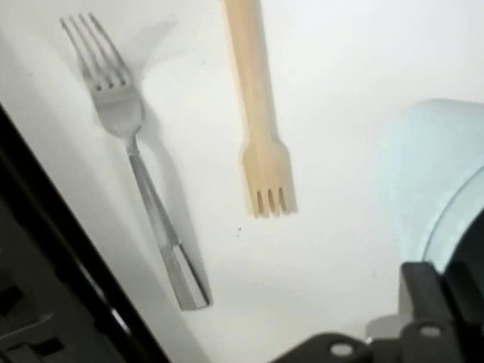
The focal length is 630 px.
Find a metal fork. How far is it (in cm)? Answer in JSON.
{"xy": [107, 74], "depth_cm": 35.5}
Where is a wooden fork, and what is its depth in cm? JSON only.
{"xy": [265, 159], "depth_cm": 39.4}
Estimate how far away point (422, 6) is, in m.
0.361
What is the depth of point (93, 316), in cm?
41.6
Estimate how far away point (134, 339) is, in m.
0.442
